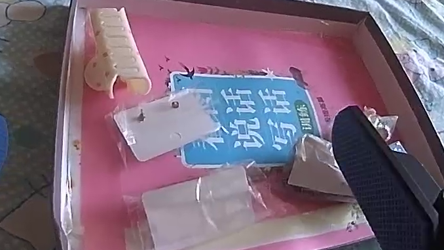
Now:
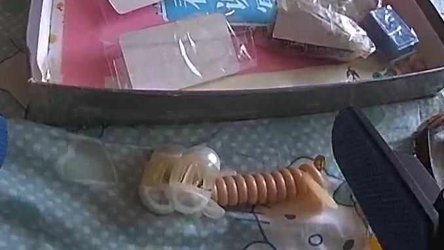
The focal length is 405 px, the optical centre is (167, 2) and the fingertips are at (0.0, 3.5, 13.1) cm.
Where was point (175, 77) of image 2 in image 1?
[194, 233]
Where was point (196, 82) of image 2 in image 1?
[214, 236]
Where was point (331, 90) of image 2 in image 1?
[340, 248]
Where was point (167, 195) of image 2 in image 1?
out of view
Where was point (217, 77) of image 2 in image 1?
[234, 230]
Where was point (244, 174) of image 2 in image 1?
out of view
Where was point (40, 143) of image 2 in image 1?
out of view
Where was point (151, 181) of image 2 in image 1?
out of view
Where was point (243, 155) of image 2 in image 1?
out of view
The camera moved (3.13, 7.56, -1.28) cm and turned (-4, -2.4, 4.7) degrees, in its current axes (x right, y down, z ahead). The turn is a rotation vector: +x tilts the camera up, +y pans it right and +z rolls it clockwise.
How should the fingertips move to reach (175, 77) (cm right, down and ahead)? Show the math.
Match in image 1: (194, 233)
Lens distortion: too large to triangulate
Estimated depth ≈ 23.0 cm
Right of the camera = (x - centre x) × depth / focal length = (175 - 167) × 23.0 / 405 = 0.5 cm
Down from the camera = (y - centre y) × depth / focal length = (77 - 2) × 23.0 / 405 = 4.3 cm
From the fingertips = (right, down, depth) - fingertips = (0.5, 4.3, 23.0) - (0.0, 3.5, 13.1) = (0.5, 0.8, 9.9) cm
Would the fingertips close on that exact spot? no
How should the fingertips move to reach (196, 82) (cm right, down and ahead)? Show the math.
Match in image 1: (214, 236)
Lens distortion: too large to triangulate
Estimated depth ≈ 23.4 cm
Right of the camera = (x - centre x) × depth / focal length = (196 - 167) × 23.4 / 405 = 1.7 cm
Down from the camera = (y - centre y) × depth / focal length = (82 - 2) × 23.4 / 405 = 4.6 cm
From the fingertips = (right, down, depth) - fingertips = (1.7, 4.6, 23.4) - (0.0, 3.5, 13.1) = (1.7, 1.1, 10.3) cm
Would the fingertips close on that exact spot? no
